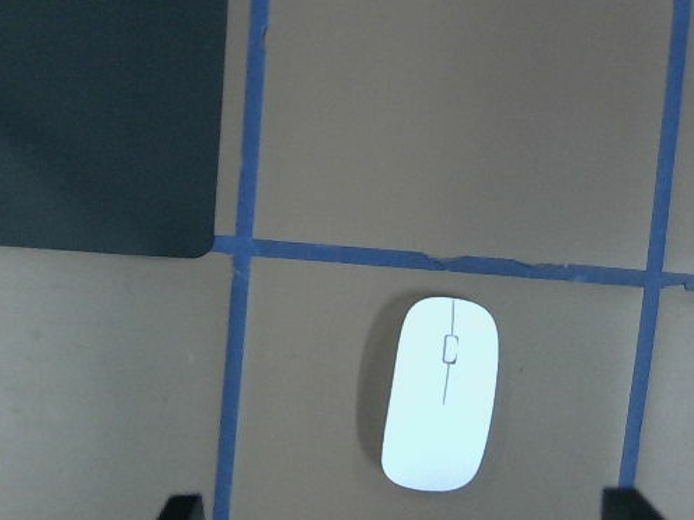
Operator: Point to the mouse. Not visible? Then just say 'missing'.
Robot: (443, 393)
Operator: Work out how far the point at (199, 146) is from the camera's viewpoint.
Robot: 36.2cm.
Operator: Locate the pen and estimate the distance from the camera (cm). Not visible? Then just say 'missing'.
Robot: missing
